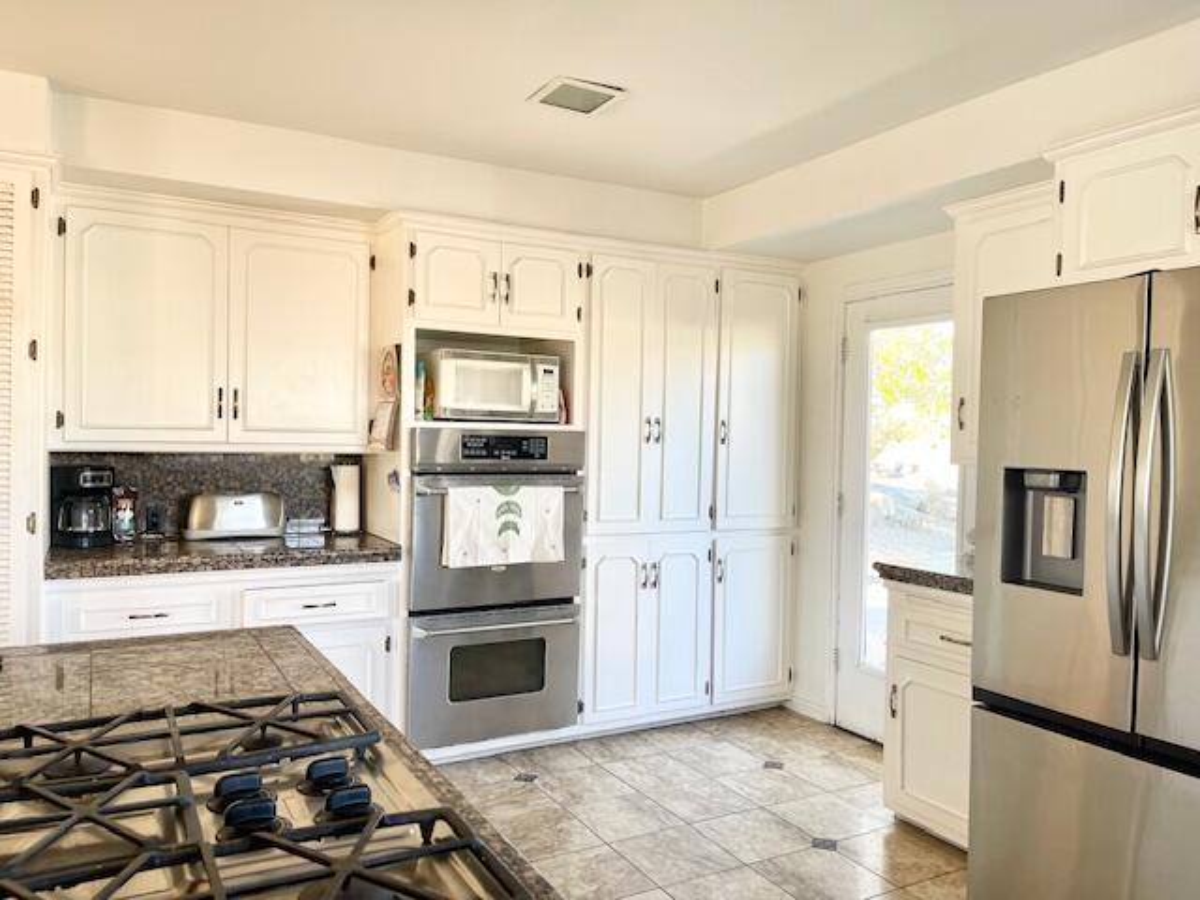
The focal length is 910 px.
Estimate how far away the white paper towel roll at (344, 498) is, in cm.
385.4
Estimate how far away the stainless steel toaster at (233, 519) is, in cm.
359.8
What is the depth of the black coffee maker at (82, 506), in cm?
338.5
